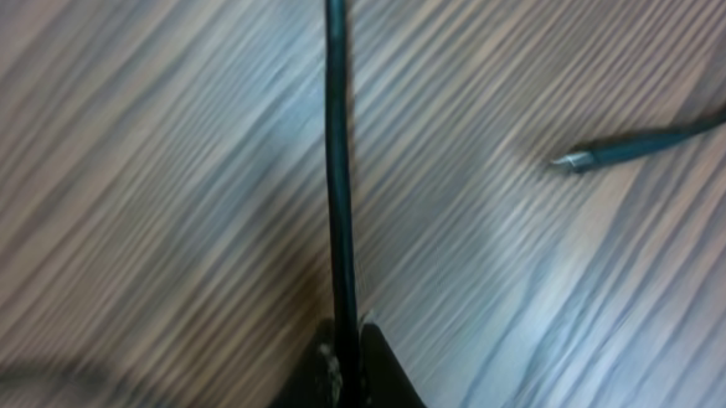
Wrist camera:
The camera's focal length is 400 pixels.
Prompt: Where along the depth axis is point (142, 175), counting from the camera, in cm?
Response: around 11.5 cm

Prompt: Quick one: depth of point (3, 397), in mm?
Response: around 118 mm

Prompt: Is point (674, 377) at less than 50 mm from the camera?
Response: no

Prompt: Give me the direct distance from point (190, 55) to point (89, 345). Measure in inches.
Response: around 3.6 in

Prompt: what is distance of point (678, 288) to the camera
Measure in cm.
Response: around 12.2 cm

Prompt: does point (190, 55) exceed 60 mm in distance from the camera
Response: yes

